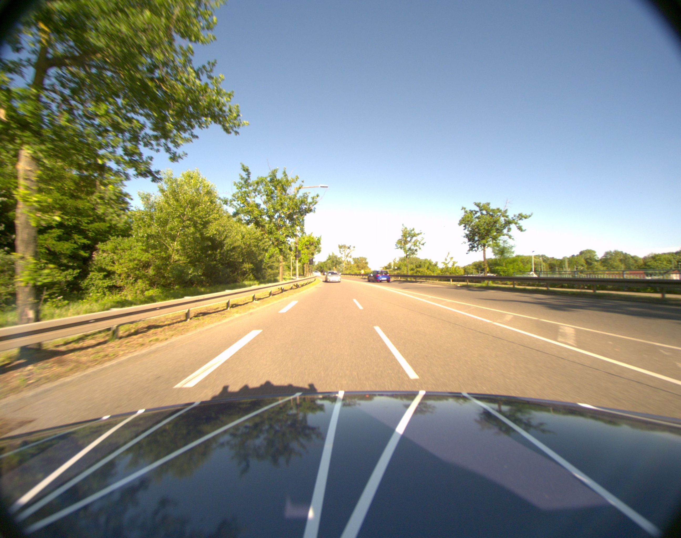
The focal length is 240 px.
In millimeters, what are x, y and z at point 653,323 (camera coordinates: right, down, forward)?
(8056, 1346, 6174)

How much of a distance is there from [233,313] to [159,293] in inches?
315

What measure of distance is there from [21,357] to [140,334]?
289cm

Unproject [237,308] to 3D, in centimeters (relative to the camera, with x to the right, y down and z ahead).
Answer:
(-437, 155, 1006)

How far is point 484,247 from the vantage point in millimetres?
17799

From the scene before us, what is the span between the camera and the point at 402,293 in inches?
575

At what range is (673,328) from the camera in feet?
18.9

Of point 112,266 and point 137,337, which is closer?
point 137,337

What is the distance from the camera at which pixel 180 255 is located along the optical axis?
16.0 metres

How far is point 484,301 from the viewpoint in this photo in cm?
1086

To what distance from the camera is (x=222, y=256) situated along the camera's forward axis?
18.3m

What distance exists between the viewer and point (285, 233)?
49.7 feet

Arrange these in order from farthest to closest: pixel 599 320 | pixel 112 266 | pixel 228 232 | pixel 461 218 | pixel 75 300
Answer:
pixel 228 232
pixel 461 218
pixel 112 266
pixel 75 300
pixel 599 320

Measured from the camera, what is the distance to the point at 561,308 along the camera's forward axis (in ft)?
28.0

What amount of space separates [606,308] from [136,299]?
20591 mm

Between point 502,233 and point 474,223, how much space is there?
87.0 inches

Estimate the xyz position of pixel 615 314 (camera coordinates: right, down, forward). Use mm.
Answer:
(8351, 1316, 7301)

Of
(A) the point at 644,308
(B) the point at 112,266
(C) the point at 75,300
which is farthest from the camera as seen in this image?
(B) the point at 112,266

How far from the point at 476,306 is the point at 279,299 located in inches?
356

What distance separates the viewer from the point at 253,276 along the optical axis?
25.1 metres

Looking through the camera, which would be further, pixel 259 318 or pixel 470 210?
pixel 470 210

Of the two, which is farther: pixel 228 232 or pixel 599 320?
pixel 228 232

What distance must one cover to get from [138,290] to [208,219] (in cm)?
590
